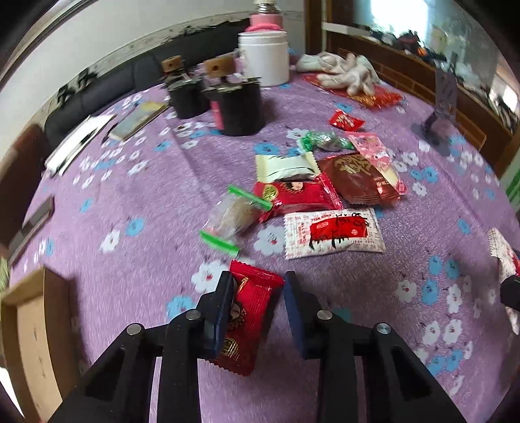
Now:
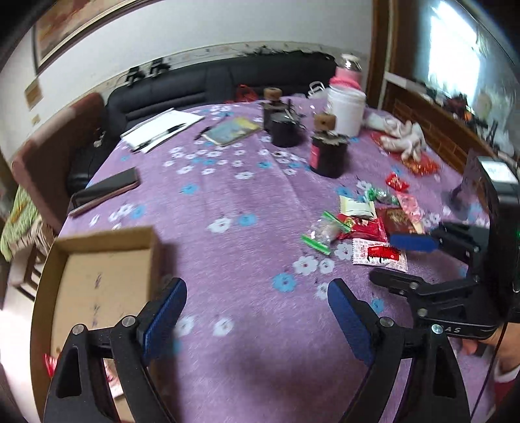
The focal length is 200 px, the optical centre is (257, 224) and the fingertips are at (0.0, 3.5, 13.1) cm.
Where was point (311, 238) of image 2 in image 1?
[210, 233]
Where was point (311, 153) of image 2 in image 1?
[214, 111]
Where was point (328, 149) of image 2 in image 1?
[228, 99]
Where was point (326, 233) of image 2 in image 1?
[229, 220]
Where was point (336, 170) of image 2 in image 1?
[253, 123]
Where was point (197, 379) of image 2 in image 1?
out of view
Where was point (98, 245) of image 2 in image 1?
[24, 294]
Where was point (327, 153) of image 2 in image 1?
[228, 104]
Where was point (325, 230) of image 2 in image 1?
[226, 216]
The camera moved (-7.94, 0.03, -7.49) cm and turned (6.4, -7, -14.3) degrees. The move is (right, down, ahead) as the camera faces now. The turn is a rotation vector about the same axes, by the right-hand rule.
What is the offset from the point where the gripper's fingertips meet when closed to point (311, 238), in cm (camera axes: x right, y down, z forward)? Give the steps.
Match in image 1: (210, 233)
Lens distortion: small
Without the rotation = (210, 233) rotated by (-6.4, 7, 14.3) degrees = (231, 246)
Shift in x = 231 - 311 = -80 px
Pixels from centre = 231 - 257 = -26 px
Depth = (focal length * move right - pixels from centre * move ahead) / shift = (200 * (-7.94) - (-26) * (-7.49)) / (-80) = (-1588 - 194.74) / (-80) = -1782.74 / (-80) = 22.3 cm
Right of the camera: about 6.2 cm
Down from the camera: about 1.6 cm
From the fingertips = (right, down, depth) - fingertips = (6.2, 1.6, 22.3) - (0.0, 3.5, 13.1) = (6.2, -1.9, 9.2) cm
Between the fingers? no
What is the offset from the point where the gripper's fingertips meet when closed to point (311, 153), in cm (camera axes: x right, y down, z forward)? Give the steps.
Match in image 1: (214, 111)
Lens distortion: too large to triangulate
Depth: about 28.7 cm
Right of the camera: about 8.5 cm
Down from the camera: about -11.0 cm
From the fingertips = (right, down, depth) - fingertips = (8.5, -11.0, 28.7) - (0.0, 3.5, 13.1) = (8.5, -14.5, 15.6) cm
Between the fingers? no
